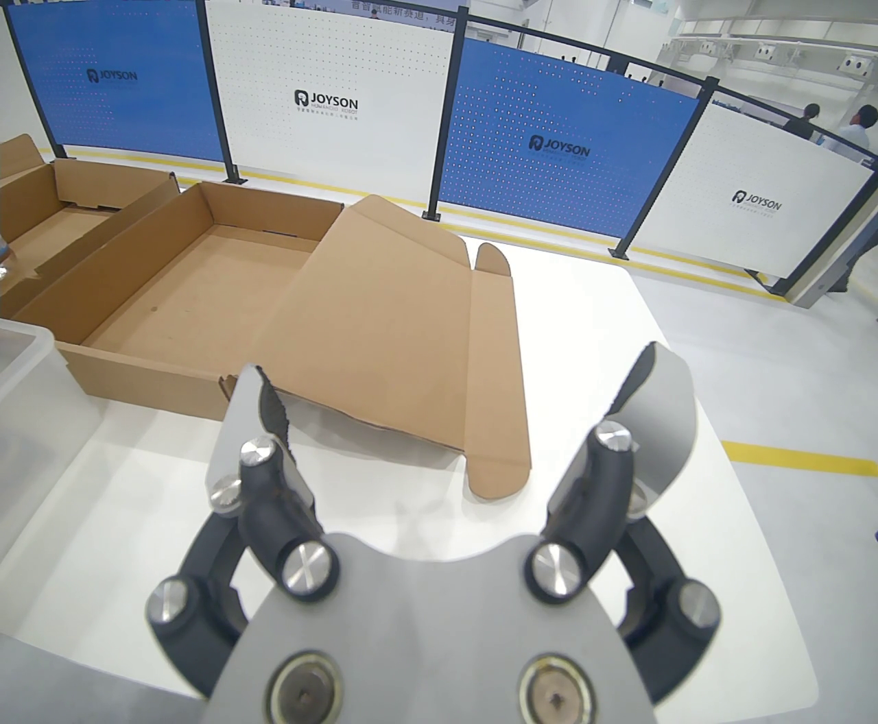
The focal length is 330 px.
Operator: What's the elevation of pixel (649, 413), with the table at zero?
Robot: 220 mm
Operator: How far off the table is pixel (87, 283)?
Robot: 47 mm
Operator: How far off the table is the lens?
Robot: 282 mm
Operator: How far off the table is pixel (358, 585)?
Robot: 212 mm
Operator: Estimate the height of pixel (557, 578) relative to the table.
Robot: 220 mm
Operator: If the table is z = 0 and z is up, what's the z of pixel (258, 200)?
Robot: 52 mm
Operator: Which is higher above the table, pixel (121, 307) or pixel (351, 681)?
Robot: Pixel (351, 681)
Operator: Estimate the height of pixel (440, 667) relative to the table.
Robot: 215 mm
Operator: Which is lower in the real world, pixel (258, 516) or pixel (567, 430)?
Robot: Pixel (567, 430)
